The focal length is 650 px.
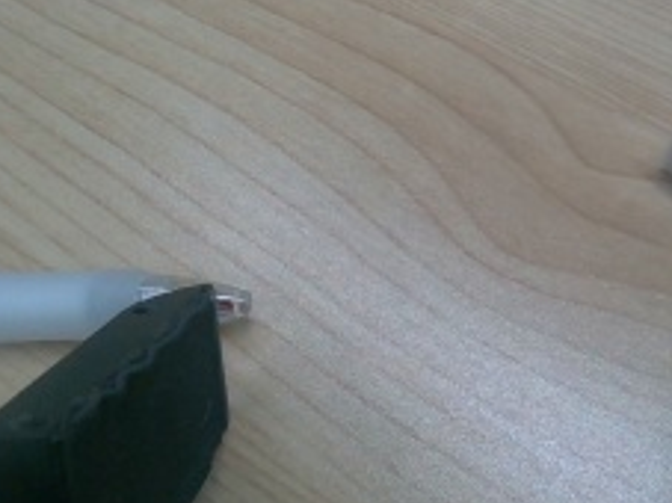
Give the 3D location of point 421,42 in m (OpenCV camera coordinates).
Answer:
(0.019, -0.045, 0.139)

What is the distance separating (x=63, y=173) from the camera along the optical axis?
0.441ft

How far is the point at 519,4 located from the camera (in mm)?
141

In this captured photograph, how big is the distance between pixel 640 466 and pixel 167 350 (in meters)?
0.069

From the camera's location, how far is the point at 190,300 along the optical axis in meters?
0.084

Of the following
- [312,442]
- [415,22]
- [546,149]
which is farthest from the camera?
[415,22]

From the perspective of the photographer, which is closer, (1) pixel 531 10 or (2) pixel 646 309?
(2) pixel 646 309

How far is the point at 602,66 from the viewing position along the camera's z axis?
12.8 cm

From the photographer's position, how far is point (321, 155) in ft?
0.419

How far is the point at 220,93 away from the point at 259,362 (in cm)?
6.0

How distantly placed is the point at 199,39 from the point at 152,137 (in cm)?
2.7

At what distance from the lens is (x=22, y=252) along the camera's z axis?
0.414ft

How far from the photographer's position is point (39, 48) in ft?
0.504

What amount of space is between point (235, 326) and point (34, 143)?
0.060 meters

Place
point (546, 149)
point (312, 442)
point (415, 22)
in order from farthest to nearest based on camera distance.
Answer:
1. point (415, 22)
2. point (546, 149)
3. point (312, 442)

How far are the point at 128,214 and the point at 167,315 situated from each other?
5.1 centimetres

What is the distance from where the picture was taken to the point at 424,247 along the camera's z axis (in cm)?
11.4

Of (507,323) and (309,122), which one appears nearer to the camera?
(507,323)

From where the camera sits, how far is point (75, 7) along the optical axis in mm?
159

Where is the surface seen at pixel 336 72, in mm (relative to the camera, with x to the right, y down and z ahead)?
(1, -37, 138)

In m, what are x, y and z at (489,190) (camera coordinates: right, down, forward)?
(0.029, -0.011, 0.118)

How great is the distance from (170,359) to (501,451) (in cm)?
5.1

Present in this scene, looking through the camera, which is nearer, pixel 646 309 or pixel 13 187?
pixel 646 309
